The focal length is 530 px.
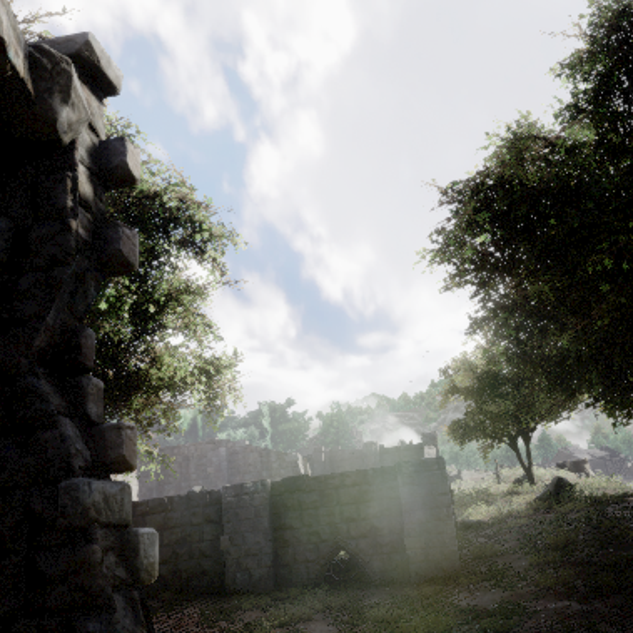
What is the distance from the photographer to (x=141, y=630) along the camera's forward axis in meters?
3.40

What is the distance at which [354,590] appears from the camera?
12.7 m

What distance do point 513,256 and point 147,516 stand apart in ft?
40.5

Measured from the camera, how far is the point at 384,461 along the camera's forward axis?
1683 inches

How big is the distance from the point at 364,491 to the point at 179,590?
5.84 metres

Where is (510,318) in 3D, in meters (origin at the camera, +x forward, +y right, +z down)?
(8.66, 3.23, 0.08)

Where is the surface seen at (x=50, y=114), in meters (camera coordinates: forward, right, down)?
(4.59, -1.95, -1.44)

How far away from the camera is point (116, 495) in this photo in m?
3.86

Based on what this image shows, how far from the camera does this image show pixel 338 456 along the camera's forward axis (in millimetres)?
43883

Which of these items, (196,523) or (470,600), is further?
(196,523)

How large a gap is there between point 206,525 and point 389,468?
216 inches

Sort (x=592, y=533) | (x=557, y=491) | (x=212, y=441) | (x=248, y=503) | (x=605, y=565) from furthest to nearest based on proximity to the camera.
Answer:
1. (x=212, y=441)
2. (x=557, y=491)
3. (x=248, y=503)
4. (x=592, y=533)
5. (x=605, y=565)

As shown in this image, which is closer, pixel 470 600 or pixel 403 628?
pixel 403 628

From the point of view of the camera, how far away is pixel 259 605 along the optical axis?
38.2 ft

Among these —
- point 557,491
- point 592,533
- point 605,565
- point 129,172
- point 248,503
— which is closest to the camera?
point 129,172

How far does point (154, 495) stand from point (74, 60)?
116 ft

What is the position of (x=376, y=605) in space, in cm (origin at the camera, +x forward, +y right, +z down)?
(1025, 124, 606)

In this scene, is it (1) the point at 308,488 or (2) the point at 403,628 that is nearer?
(2) the point at 403,628

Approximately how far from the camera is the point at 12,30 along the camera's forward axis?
424cm

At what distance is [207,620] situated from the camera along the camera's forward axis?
10.5 metres

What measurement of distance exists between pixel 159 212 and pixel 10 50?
668cm

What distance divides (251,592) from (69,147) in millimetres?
12217

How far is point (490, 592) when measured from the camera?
10583mm
